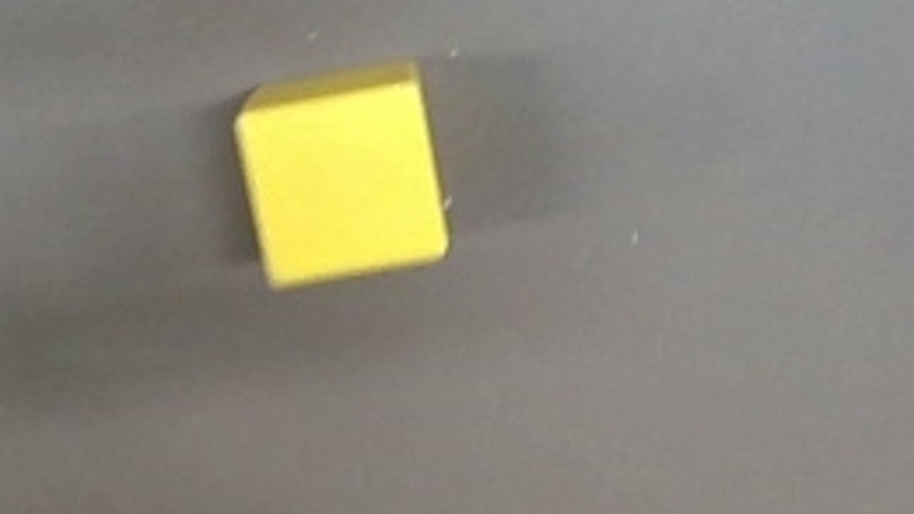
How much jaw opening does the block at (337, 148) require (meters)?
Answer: About 0.052 meters
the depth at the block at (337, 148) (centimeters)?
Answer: About 37.7 centimeters
